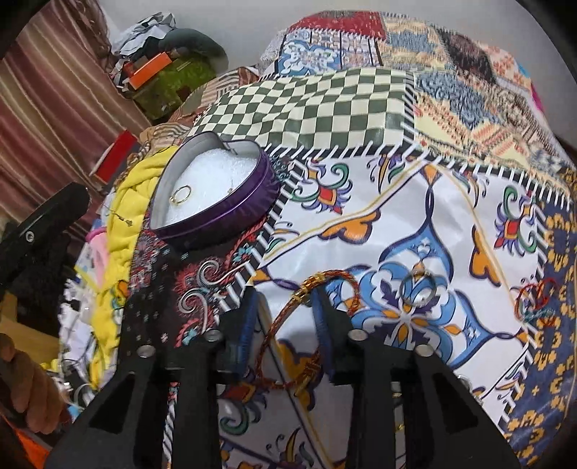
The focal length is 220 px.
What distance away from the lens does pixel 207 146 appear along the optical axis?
0.18m

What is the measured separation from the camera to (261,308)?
120 millimetres

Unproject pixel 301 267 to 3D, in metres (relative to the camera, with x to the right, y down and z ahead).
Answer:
(0.011, 0.017, 0.126)

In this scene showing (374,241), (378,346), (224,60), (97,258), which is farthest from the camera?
(224,60)

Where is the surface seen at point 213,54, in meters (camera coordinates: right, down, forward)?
(-0.467, -1.268, 1.090)

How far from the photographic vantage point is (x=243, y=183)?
5.11 inches

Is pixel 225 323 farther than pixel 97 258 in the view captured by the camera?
No

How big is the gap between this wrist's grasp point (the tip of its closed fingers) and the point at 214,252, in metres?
0.06

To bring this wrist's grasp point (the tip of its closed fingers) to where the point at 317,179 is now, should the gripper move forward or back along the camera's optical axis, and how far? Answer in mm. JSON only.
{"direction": "forward", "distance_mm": 30}

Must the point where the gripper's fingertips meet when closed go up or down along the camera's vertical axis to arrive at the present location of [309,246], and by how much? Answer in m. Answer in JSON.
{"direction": "up", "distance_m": 0.032}

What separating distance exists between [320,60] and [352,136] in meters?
0.33

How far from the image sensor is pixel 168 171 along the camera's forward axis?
0.17m

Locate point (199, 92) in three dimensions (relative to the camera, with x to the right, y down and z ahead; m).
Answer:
(-0.375, -0.667, 0.807)

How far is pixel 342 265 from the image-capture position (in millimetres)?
121

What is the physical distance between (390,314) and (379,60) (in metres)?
0.47

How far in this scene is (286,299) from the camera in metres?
0.12

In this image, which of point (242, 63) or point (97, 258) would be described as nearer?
point (97, 258)

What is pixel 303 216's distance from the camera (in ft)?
0.47

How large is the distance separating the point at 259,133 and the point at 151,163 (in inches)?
10.13

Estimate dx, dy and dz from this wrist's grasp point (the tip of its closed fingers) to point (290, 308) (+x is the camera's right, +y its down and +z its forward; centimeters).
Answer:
(0.4, 0.2, -1.2)

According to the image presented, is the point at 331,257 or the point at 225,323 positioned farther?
the point at 331,257

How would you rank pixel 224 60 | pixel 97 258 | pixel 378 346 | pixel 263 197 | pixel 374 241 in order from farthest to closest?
pixel 224 60, pixel 97 258, pixel 263 197, pixel 374 241, pixel 378 346

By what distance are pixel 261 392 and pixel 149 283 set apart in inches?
5.08

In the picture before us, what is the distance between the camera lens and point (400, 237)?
117 millimetres

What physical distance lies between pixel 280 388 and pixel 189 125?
850 millimetres

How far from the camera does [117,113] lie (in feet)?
3.48

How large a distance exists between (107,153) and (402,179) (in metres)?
1.13
